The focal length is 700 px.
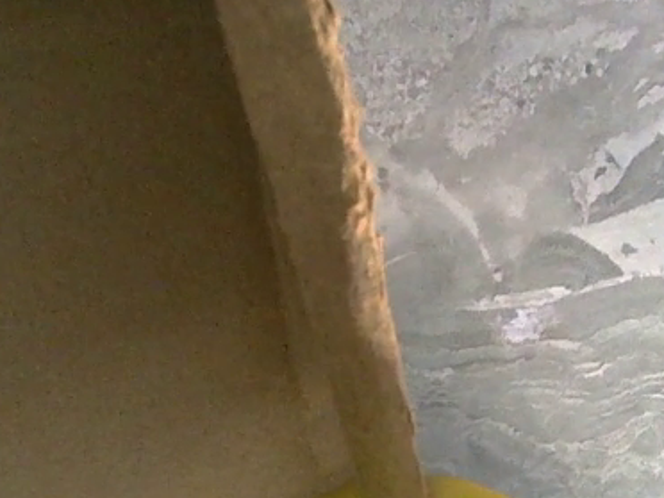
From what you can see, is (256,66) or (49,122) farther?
(49,122)

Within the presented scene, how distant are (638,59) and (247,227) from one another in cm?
9.4

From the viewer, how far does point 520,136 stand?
0.481ft

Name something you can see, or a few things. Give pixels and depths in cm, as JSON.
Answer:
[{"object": "thin cardboard wall", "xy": [304, 163], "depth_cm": 5.8}]

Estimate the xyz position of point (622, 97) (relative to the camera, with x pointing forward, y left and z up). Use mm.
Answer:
(148, -64, 34)

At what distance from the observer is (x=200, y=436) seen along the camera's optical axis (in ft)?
0.426

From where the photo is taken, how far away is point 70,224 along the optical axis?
0.119m

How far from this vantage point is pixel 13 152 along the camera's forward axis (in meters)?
0.115

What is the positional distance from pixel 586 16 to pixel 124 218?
0.332ft

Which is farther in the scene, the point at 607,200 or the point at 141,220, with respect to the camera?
the point at 607,200

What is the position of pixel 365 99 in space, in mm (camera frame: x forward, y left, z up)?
(140, -7, 30)

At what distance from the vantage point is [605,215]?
6.04 inches

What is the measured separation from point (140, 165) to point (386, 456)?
7.0cm

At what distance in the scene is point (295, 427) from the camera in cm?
12.9

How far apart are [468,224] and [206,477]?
0.073m

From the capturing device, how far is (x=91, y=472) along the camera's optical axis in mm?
133

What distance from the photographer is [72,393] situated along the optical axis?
0.128 meters

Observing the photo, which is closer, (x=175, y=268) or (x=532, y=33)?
(x=175, y=268)
